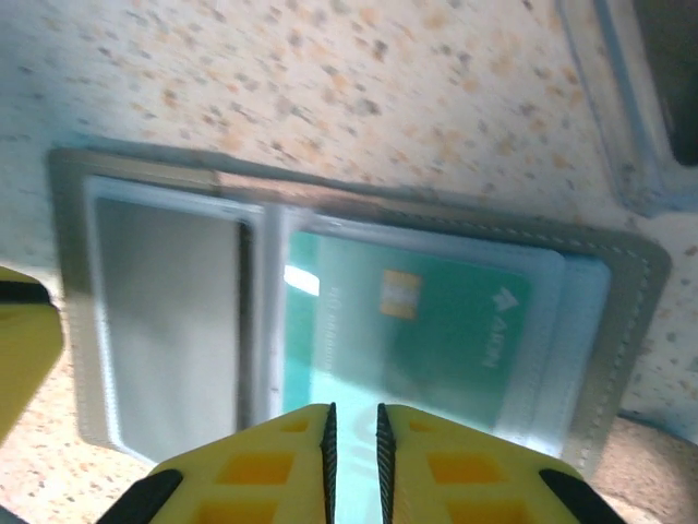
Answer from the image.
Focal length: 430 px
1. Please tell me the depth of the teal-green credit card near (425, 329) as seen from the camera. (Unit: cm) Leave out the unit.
9.6
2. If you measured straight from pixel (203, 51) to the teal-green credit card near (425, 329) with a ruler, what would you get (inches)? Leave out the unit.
3.4
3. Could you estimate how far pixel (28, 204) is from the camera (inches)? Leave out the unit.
5.5
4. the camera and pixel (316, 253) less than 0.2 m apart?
Yes
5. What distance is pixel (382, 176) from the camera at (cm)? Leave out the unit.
9.9
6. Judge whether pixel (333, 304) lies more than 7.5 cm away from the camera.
Yes
